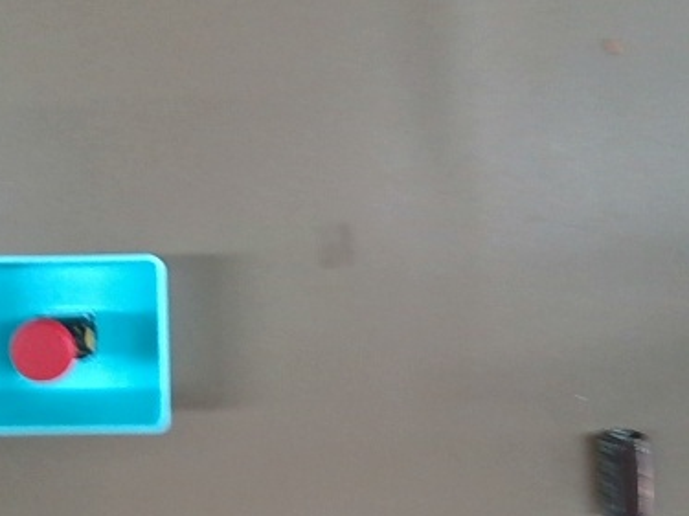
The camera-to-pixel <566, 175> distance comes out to 52 cm.
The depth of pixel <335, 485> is 51 cm.
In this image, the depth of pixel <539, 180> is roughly 52 cm.
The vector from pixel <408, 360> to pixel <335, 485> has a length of 11 cm.
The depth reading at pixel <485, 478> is 52 cm.
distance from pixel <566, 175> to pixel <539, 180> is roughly 2 cm
